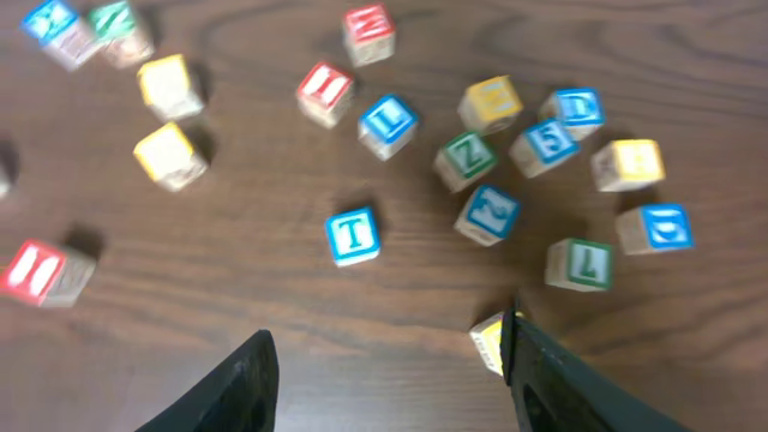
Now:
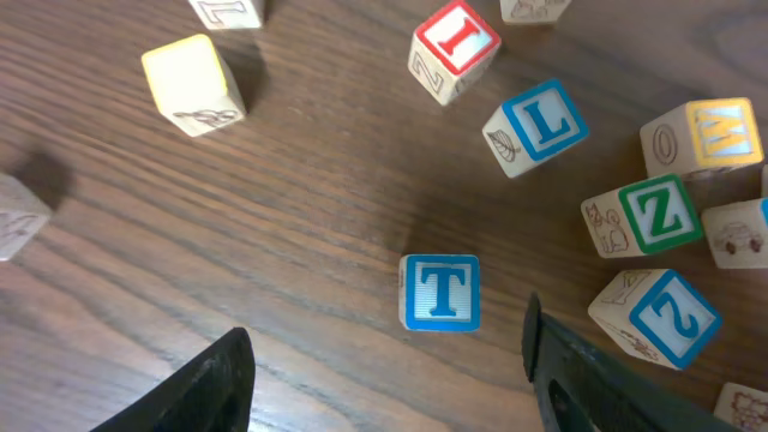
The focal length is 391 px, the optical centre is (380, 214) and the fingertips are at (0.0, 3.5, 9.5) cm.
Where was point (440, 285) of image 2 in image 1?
[350, 230]
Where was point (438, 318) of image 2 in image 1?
[354, 251]
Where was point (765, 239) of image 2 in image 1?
[533, 153]
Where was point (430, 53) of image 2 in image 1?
[308, 100]
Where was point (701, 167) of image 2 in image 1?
[490, 121]
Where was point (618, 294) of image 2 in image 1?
[464, 209]
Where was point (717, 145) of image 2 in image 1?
[494, 106]
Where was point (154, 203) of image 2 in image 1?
[162, 239]
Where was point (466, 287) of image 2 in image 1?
[366, 226]
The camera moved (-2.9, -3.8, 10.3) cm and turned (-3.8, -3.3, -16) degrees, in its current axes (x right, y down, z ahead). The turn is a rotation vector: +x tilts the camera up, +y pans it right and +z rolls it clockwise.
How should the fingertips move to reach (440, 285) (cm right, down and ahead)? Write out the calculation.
In image 1: (350, 230)
Lens distortion: small
Without the rotation = (350, 230) rotated by (3.8, 3.3, 16) degrees = (373, 199)
Parallax in y = 199 − 285 = -86 px
Pixels from centre = 199 − 214 = -15 px
Depth = (focal length × move down − pixels from centre × move ahead) / parallax = (391 × (-3.8) − (-15) × 10.3) / (-86) = (-1485.8 − (-154.5)) / (-86) = -1331.3 / (-86) = 15.5 cm
Right of the camera = (x − centre x) × depth / focal length = (440 − 380) × 15.5 / 391 = 2.4 cm
Down from the camera = (y − centre y) × depth / focal length = (285 − 214) × 15.5 / 391 = 2.8 cm
Offset = (right, down, depth) − fingertips = (2.4, 2.8, 15.5) − (0.0, 3.5, 9.5) = (2.4, -0.7, 6.0) cm
Between the fingers? no
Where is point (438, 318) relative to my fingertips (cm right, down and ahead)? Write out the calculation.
In image 1: (354, 251)
Lens distortion: small
Without the rotation = (354, 251) rotated by (3.8, 3.3, 16) degrees = (371, 220)
Parallax in y = 220 − 318 = -98 px
Pixels from centre = 220 − 214 = 6 px
Depth = (focal length × move down − pixels from centre × move ahead) / parallax = (391 × (-3.8) − 6 × 10.3) / (-98) = (-1485.8 − 61.8) / (-98) = -1547.6 / (-98) = 15.8 cm
Right of the camera = (x − centre x) × depth / focal length = (438 − 380) × 15.8 / 391 = 2.3 cm
Down from the camera = (y − centre y) × depth / focal length = (318 − 214) × 15.8 / 391 = 4.2 cm
Offset = (right, down, depth) − fingertips = (2.3, 4.2, 15.8) − (0.0, 3.5, 9.5) = (2.3, 0.7, 6.3) cm
Between the fingers? no
